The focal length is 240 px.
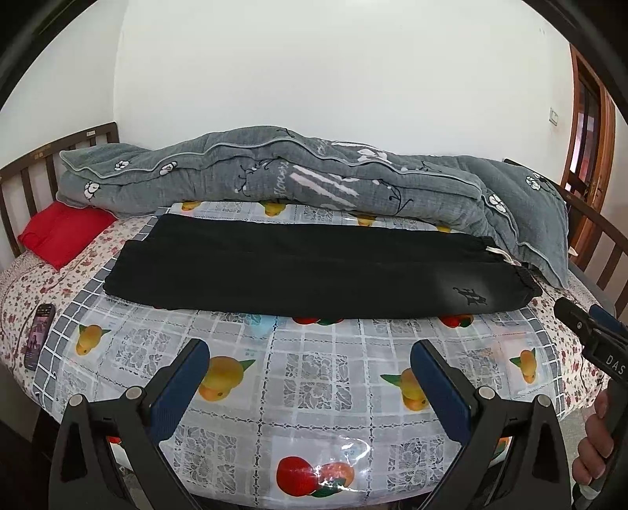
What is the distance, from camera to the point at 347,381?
264mm

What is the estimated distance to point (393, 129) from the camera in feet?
2.407

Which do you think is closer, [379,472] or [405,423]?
[379,472]

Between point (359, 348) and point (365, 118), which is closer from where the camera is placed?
point (359, 348)

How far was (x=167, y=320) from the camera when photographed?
1.017 ft

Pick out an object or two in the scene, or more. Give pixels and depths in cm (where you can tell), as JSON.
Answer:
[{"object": "rolled grey quilt", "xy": [314, 177], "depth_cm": 56.6}, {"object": "plastic fruit-print cover", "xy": [314, 376], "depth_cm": 26.7}, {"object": "phone", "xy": [39, 341]}, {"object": "red cloth", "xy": [62, 231]}]

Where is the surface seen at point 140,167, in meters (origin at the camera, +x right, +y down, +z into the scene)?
(-0.526, -0.324, 0.560)

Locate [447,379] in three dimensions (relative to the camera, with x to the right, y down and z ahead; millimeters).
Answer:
(53, 41, 76)

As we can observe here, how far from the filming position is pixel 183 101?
0.672 meters

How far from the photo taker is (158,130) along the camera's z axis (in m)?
0.738

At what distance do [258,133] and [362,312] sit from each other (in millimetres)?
565

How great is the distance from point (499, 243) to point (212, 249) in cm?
76.8

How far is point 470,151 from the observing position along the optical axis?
0.735 metres

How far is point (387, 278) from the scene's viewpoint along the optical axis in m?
0.397

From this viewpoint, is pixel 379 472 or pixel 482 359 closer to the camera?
pixel 379 472

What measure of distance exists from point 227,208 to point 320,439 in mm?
564

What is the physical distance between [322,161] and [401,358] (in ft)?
1.654

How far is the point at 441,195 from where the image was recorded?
559 mm
